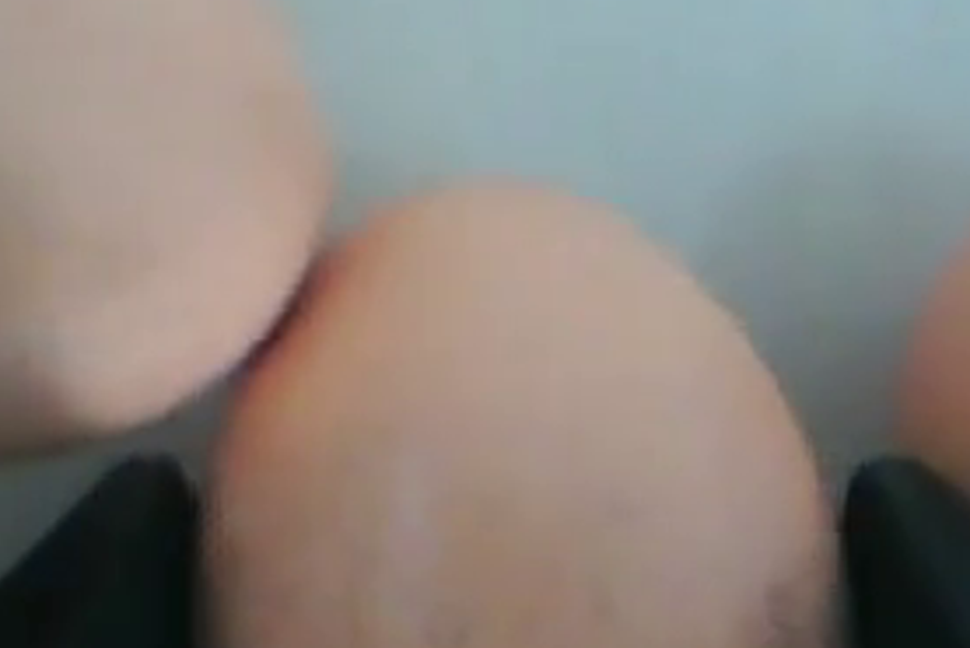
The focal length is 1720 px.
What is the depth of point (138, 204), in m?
0.094
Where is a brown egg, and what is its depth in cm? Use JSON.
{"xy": [523, 565], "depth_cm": 9.7}
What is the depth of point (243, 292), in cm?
10.0
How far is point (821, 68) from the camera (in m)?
0.149
